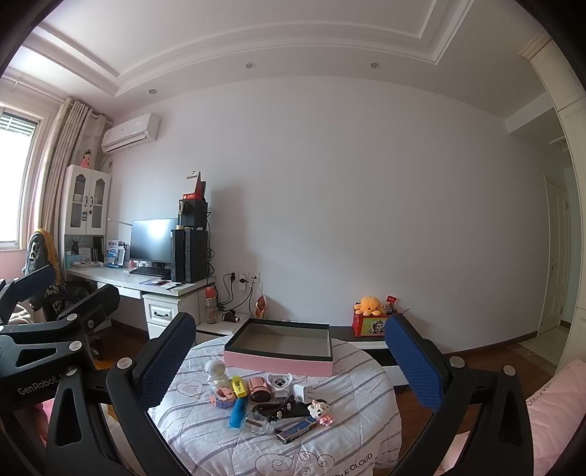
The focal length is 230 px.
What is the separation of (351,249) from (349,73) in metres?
1.61

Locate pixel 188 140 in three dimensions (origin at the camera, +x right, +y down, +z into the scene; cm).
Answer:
(-92.8, -103.5, 177.8)

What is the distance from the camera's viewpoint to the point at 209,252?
1751mm

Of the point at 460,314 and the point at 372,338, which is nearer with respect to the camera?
the point at 372,338

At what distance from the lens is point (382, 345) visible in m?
1.28

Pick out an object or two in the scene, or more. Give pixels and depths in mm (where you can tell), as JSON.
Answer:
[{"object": "doorway", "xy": [557, 256]}, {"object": "blue tube", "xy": [237, 412], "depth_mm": 335}, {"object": "white charger", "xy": [302, 392], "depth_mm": 387}, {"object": "orange plush octopus", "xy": [370, 306], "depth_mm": 1432}, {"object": "dark monitor", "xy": [152, 240], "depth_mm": 1646}, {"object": "air conditioner", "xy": [132, 137], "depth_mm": 1725}]

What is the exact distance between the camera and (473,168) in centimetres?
149.1

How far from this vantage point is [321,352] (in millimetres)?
627

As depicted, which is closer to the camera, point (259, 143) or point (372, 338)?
point (372, 338)

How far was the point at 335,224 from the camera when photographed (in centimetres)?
164.9

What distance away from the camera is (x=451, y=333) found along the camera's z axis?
5.068 ft

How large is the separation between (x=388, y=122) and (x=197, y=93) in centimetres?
187.2

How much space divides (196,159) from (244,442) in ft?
6.60

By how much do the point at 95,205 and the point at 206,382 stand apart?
95.57 inches

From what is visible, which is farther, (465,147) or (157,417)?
(465,147)

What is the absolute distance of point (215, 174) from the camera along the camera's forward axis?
1.75 metres

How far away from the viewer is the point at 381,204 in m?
1.61

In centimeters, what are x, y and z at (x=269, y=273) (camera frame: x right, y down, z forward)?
(-14.4, 16.8, 170.6)
